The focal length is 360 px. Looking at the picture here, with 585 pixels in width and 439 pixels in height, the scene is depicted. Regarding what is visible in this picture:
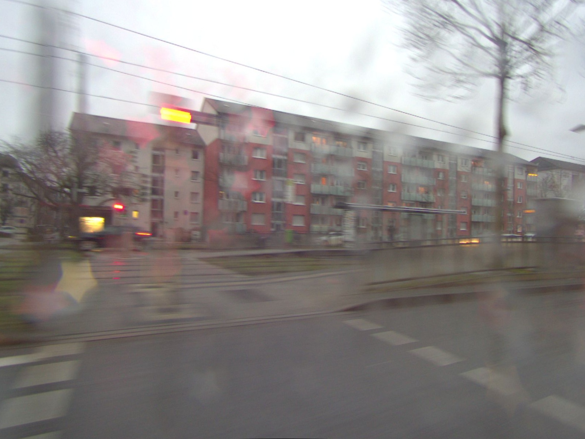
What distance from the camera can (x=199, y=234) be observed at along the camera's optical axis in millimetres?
38566

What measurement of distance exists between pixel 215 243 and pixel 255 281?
34.5 feet

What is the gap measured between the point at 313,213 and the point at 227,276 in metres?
40.5

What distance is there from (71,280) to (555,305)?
33.3ft

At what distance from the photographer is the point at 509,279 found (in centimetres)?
931

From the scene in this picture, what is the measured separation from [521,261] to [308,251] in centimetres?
942

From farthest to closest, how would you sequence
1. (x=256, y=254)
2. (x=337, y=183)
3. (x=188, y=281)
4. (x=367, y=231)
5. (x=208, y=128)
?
1. (x=337, y=183)
2. (x=367, y=231)
3. (x=256, y=254)
4. (x=188, y=281)
5. (x=208, y=128)

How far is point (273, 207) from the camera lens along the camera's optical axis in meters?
45.4

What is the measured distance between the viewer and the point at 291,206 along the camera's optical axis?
153 ft

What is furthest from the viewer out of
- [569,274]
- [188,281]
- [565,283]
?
[569,274]

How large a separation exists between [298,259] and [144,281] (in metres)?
7.30

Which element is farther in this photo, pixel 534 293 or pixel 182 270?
pixel 182 270

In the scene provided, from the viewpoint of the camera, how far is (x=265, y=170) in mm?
44788

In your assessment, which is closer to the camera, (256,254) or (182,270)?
(182,270)

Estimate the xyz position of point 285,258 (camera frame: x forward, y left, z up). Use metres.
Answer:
(14.54, 0.30, -1.52)

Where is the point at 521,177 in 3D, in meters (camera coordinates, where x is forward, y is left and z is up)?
(70.07, -43.89, 7.78)

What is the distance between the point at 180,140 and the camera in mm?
5737

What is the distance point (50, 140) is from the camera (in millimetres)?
4947

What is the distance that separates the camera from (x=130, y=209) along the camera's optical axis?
42403mm

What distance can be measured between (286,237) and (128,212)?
29.9m

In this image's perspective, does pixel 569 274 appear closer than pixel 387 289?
No

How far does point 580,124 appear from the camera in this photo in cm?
1228

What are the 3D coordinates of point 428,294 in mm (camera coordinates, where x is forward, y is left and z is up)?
(7454, -2786, -1487)
